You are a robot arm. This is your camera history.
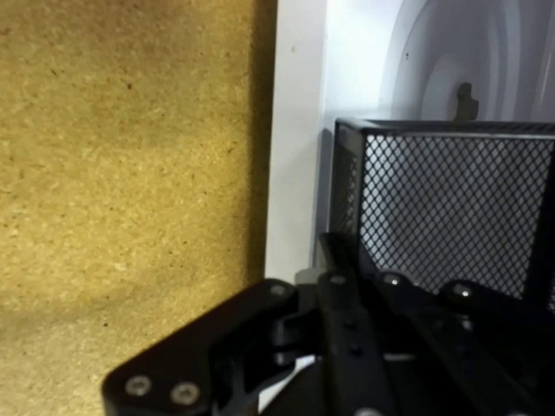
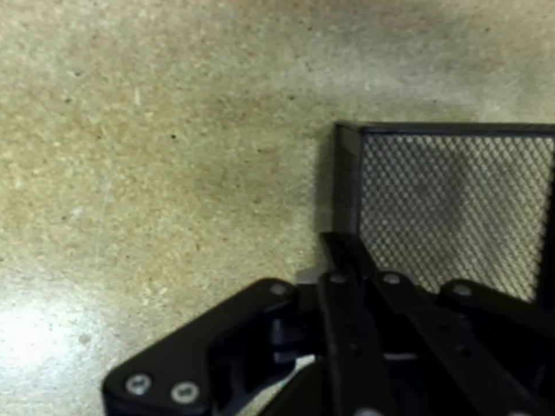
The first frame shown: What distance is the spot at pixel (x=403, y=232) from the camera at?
21.5 centimetres
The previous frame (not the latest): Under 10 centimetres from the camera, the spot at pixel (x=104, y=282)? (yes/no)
no
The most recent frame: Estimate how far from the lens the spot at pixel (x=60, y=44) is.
14.9 centimetres
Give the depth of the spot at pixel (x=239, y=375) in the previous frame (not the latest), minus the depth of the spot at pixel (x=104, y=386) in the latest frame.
2.4 centimetres
